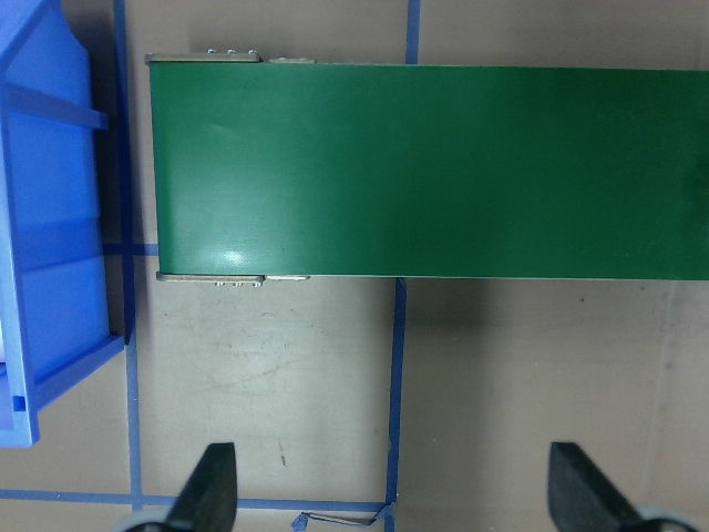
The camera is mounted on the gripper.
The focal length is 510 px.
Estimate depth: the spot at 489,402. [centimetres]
47.0 centimetres
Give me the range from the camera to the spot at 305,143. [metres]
0.368 metres
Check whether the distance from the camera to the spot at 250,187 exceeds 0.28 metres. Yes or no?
Yes
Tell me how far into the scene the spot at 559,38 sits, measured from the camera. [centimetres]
42.0 centimetres
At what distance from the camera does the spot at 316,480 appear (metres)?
0.482 metres
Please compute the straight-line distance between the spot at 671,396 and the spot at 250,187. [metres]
0.416 metres
